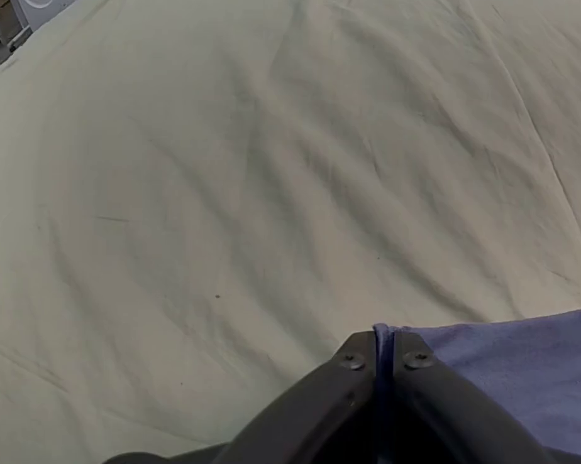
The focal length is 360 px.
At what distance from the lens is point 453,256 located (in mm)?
175

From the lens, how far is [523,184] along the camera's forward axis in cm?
18.6

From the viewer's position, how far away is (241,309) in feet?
0.62

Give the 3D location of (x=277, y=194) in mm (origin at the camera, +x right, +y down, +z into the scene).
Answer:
(-8, -23, 221)

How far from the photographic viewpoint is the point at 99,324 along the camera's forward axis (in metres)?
0.20

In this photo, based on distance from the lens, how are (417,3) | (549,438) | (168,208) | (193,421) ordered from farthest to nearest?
(417,3), (168,208), (193,421), (549,438)

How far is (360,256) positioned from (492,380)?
0.302 ft

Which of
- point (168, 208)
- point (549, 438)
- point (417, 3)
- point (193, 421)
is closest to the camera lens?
point (549, 438)

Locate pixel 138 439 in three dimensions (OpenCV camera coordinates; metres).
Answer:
(-0.086, 0.109, 0.163)

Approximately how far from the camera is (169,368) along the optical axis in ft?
0.59

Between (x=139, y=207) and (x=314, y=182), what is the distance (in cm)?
12.4

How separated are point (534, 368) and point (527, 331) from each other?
0.060 feet

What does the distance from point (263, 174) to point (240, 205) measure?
0.086 feet

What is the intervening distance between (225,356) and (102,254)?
11.6 centimetres

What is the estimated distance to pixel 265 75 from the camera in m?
0.29

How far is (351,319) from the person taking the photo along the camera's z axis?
172mm

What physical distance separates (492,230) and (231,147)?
0.600ft

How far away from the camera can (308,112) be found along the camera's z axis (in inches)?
10.05

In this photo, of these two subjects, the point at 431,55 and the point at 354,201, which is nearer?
the point at 354,201

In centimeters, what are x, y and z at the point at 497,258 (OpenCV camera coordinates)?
(10.9, 1.7, 16.8)

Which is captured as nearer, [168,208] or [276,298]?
[276,298]

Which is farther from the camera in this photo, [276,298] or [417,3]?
[417,3]

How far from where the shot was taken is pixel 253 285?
19.4 centimetres
